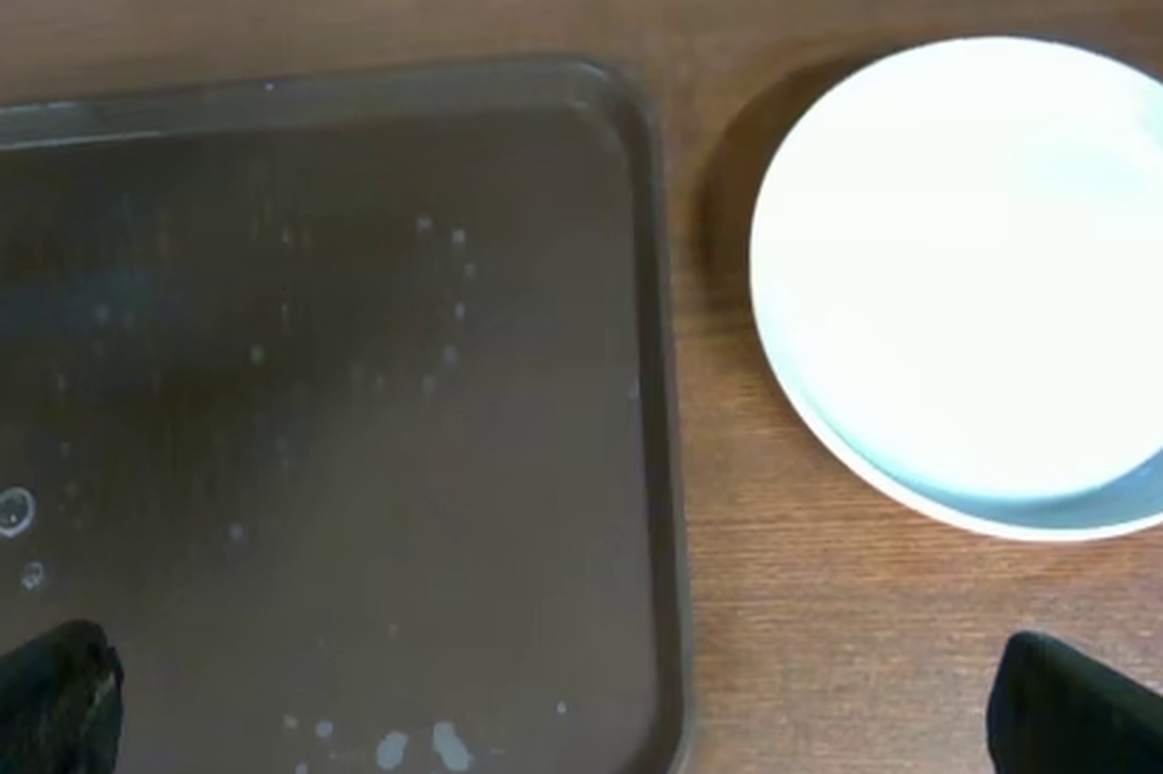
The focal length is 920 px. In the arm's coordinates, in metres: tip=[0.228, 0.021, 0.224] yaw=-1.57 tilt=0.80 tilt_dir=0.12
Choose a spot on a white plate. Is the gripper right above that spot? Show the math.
White plate: at (1029, 271)
Going straight down, the gripper lands at: (626, 682)
Offset right in the picture ≈ 0.155 m
Offset up in the picture ≈ 0.148 m
Picture right, in the arm's axes = (cos(yaw), sin(yaw)) = (cos(-1.57), sin(-1.57)) = (0.001, -1.000)
Picture up, in the arm's axes = (-sin(yaw), cos(yaw)) = (1.000, 0.001)
Move = offset right × picture right + offset up × picture up = 0.155 × (0.001, -1.000) + 0.148 × (1.000, 0.001) = (0.148, -0.155) m
New position = tip + move = (0.228, 0.021) + (0.148, -0.155) = (0.376, -0.134) m
Length of the move = √(0.148² + (-0.155)²) = 0.214 m
Lined up (within 0.02 m)? 0.214 ≥ 0.02, so no
